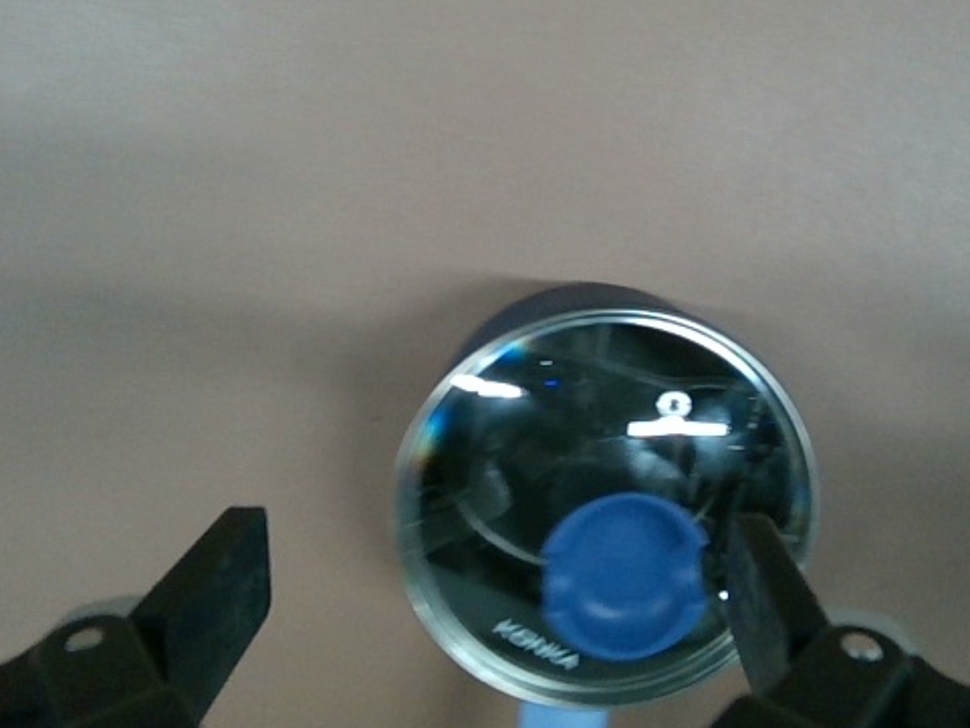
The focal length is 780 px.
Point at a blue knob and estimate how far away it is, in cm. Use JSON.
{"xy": [622, 579], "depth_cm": 27.1}
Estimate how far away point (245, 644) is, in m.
0.141
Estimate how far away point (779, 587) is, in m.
0.123
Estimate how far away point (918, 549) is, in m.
0.417
